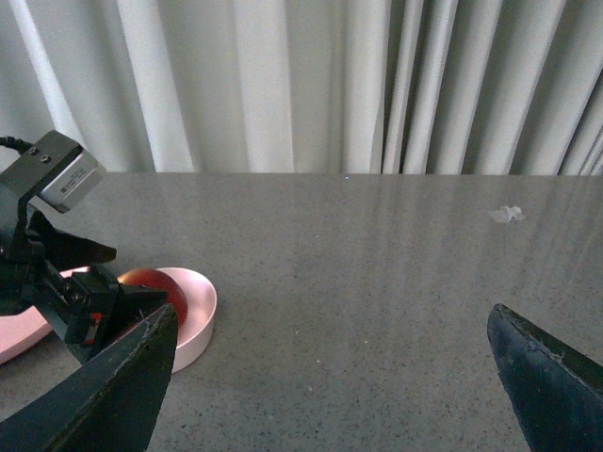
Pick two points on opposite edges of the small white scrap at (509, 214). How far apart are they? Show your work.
Actual size ≈ 5.1 cm
Edge pixels: (490, 214), (523, 214)
Size in the image = 523 - 490 = 33 px
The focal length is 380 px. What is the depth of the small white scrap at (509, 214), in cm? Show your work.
Distance = focal length · actual size / size in the image = 380 · 5.1 / 33 = 58.7 cm
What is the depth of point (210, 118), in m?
0.694
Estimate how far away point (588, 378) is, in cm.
7.1
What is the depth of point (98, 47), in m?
0.623
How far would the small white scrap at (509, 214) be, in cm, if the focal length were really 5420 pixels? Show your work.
Distance = focal length · actual size / size in the image = 5420 · 5.1 / 33 = 837.6 cm
